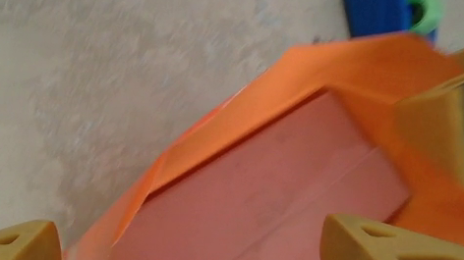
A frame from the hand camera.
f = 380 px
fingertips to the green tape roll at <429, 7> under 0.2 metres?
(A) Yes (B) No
B

